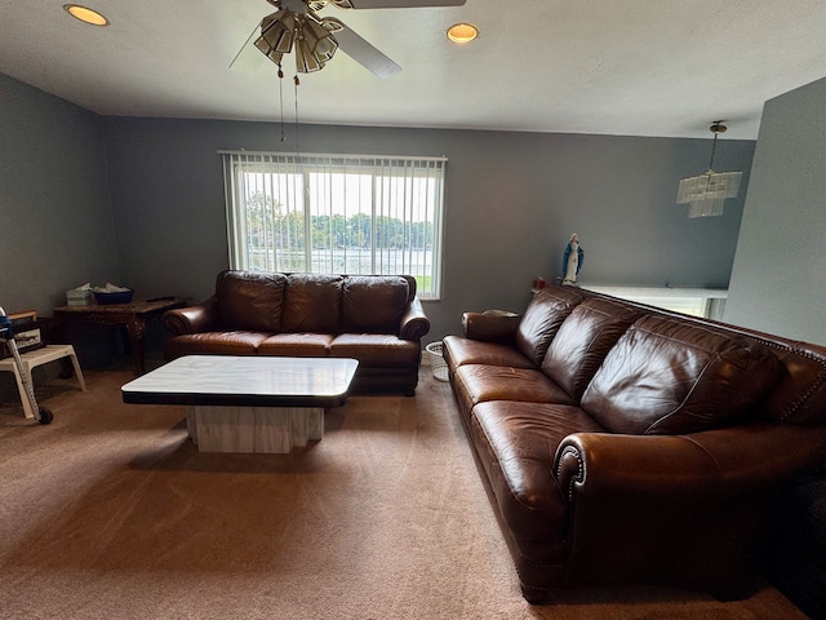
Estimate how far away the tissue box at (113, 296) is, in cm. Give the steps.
Endpoints: (94, 298), (133, 296)
Physical span ≈ 35.4 cm
Span in the image = √((133 − 94)² + (298 − 296)²) = 39 px
Focal length ≈ 340 px
Distance = focal length × physical span ÷ span in the image = 340 × 35.4 ÷ 39 = 308.6 cm
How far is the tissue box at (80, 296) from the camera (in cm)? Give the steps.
Endpoints: (65, 294), (92, 294)
Physical span ≈ 23.3 cm
Span in the image = 92 − 65 = 27 px
Distance = focal length × physical span ÷ span in the image = 340 × 23.3 ÷ 27 = 293.4 cm
